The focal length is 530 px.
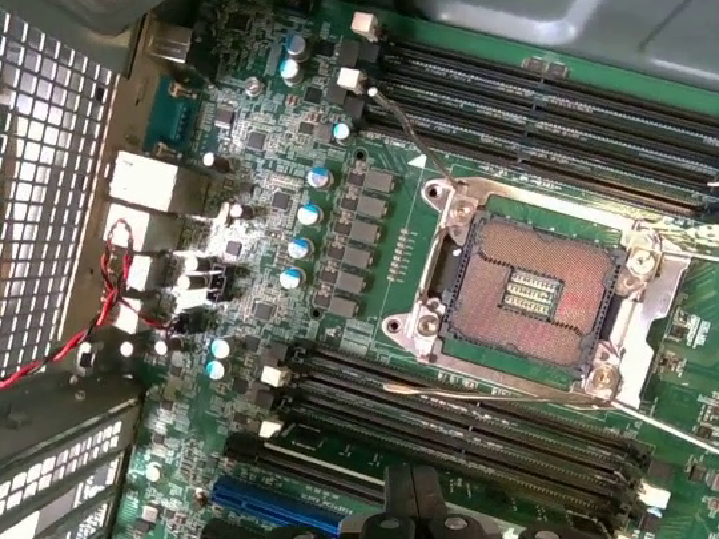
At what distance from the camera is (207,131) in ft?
0.726

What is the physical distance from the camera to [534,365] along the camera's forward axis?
20.4 cm

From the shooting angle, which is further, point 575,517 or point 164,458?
point 164,458

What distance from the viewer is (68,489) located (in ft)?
0.626

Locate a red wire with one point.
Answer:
[119,297]

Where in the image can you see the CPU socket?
(539,289)

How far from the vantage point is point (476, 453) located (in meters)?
0.207

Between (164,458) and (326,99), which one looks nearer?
(326,99)

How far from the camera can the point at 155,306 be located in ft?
0.734

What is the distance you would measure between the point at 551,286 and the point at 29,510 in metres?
0.200

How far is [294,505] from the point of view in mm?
216

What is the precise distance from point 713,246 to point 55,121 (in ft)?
0.763

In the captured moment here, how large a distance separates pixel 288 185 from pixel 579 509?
6.86 inches

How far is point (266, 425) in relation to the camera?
20.0 centimetres

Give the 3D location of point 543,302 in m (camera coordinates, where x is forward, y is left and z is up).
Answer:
(0.202, -0.072, -0.013)

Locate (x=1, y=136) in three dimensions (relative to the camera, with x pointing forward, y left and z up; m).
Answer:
(0.148, 0.100, 0.037)

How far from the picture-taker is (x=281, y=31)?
21.5 centimetres

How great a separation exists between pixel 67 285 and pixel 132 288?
27 mm
